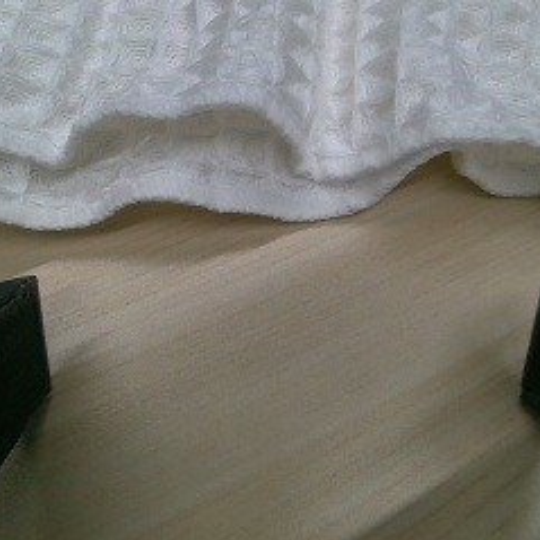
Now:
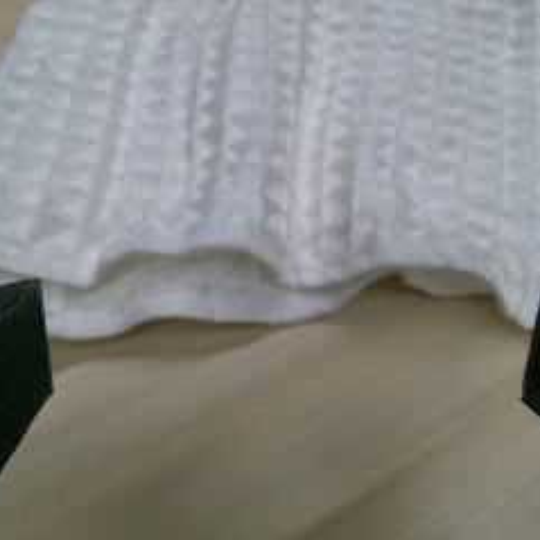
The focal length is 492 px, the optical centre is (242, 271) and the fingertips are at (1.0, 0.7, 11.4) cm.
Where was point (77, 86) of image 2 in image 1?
out of view
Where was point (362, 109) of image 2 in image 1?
out of view
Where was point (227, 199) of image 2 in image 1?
[237, 53]
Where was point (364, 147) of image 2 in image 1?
[411, 9]
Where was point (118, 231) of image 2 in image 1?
[98, 101]
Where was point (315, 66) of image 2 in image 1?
out of view
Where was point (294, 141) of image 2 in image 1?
[322, 8]
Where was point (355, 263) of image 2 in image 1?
[400, 141]
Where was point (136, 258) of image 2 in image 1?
[121, 137]
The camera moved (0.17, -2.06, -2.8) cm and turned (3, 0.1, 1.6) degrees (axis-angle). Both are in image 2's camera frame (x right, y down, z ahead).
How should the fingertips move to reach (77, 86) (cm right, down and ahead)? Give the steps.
Same point in image 1: out of view, so can't triangulate
Depth by eye ≈ 16.8 cm
Right of the camera = (x - centre x) × depth / focal length = (77 - 242) × 16.8 / 492 = -5.6 cm
Down from the camera = (y - centre y) × depth / focal length = (86 - 271) × 16.8 / 492 = -6.3 cm
Offset = (right, down, depth) - fingertips = (-5.6, -6.3, 16.8) - (1.0, 0.7, 11.4) = (-6.6, -7.0, 5.4) cm
Would the fingertips close on that exact spot? no
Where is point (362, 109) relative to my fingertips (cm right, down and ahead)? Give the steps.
Same point in image 1: out of view, so can't triangulate
Depth by eye ≈ 16.6 cm
Right of the camera = (x - centre x) × depth / focal length = (362 - 242) × 16.6 / 492 = 4.0 cm
Down from the camera = (y - centre y) × depth / focal length = (109 - 271) × 16.6 / 492 = -5.5 cm
Offset = (right, down, depth) - fingertips = (4.0, -5.5, 16.6) - (1.0, 0.7, 11.4) = (3.0, -6.2, 5.2) cm
Would the fingertips close on that exact spot? no
